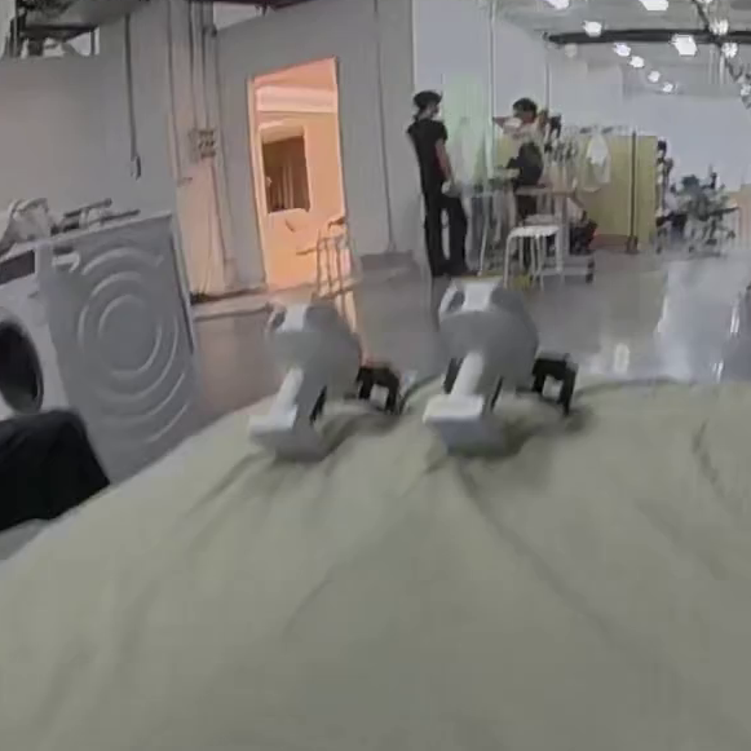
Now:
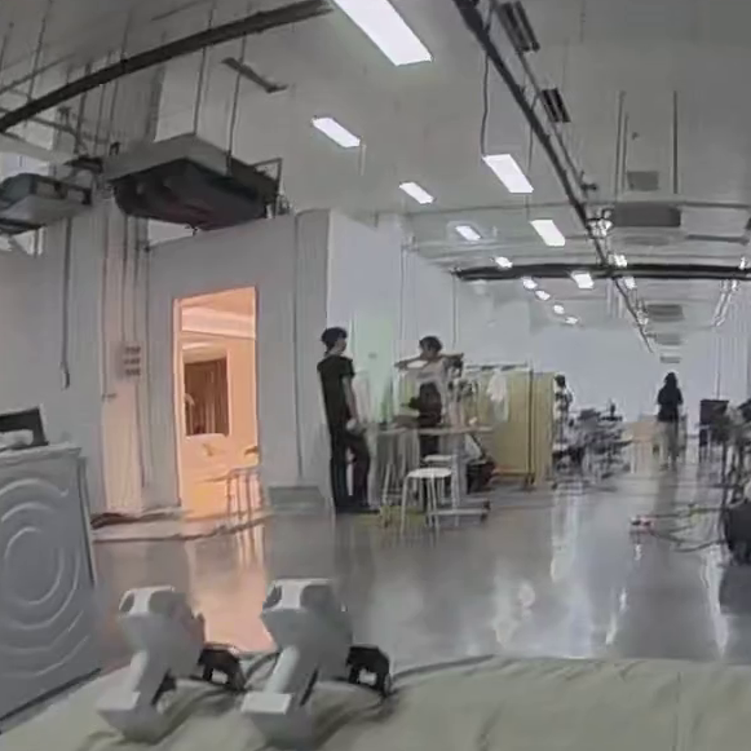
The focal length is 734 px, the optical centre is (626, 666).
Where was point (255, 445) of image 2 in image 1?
[341, 216]
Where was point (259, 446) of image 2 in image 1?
[345, 217]
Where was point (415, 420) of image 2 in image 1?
[512, 182]
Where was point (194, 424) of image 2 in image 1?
[274, 202]
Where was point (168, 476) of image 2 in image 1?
[251, 253]
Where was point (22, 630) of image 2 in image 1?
[121, 401]
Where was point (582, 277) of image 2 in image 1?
[683, 42]
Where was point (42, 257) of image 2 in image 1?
[101, 56]
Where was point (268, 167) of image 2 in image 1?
out of view
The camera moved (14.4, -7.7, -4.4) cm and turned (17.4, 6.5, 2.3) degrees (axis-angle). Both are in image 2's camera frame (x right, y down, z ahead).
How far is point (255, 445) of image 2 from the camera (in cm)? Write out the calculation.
Match in image 1: (341, 216)
Lens distortion: too large to triangulate
Depth by eye: about 652.1 cm
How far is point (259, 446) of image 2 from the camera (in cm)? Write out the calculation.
Match in image 1: (345, 217)
Lens distortion: too large to triangulate
Depth by eye: about 648.0 cm
